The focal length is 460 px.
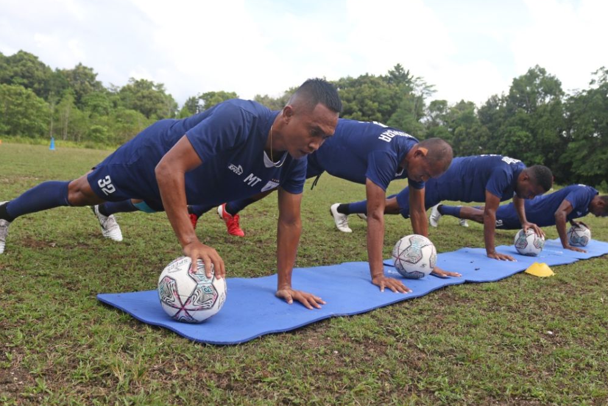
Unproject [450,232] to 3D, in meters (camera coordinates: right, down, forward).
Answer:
(2.69, 0.54, 8.40)

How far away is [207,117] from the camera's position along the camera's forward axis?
9.83 ft

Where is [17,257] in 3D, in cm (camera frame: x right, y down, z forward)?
(-244, 46, 401)

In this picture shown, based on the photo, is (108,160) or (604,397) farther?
(108,160)

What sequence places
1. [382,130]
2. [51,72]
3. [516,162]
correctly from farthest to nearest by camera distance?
1. [51,72]
2. [516,162]
3. [382,130]

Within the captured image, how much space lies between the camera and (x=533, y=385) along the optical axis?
2.47m

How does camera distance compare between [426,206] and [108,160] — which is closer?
[108,160]

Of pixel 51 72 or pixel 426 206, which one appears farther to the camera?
pixel 51 72

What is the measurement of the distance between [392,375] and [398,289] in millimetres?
1637

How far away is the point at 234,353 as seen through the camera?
2546 millimetres

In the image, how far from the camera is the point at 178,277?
2.83 metres

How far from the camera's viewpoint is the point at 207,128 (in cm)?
279

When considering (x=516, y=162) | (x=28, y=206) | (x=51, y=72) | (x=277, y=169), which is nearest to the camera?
(x=277, y=169)

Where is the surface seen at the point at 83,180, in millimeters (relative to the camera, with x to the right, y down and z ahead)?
(-1757, -183, 3729)

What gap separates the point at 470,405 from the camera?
2.24 m

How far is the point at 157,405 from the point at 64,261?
8.36 ft

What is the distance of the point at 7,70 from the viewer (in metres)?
51.4

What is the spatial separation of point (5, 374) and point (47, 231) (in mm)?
3400

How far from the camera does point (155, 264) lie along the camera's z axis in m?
4.40

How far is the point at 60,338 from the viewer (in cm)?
256

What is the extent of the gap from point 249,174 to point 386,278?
1.74 m

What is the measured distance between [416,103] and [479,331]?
63.3 meters

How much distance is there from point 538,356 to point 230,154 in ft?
7.74
